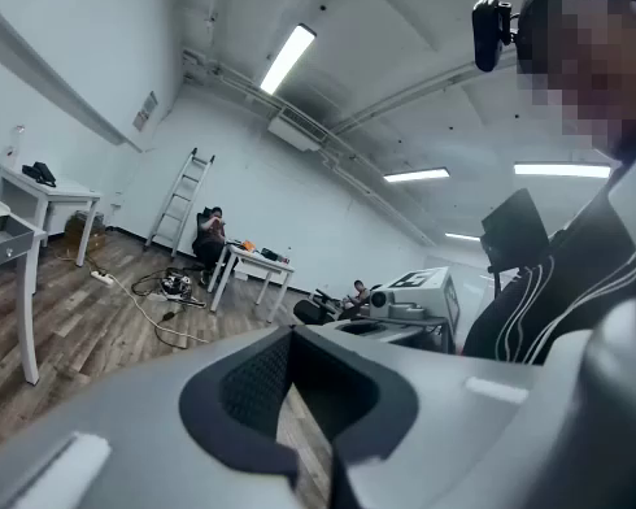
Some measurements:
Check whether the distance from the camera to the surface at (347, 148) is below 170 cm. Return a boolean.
false
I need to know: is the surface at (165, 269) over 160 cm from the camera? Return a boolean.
true
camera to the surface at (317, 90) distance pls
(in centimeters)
224.4 cm
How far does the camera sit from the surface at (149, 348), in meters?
1.040 m
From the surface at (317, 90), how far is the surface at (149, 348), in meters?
3.470 m
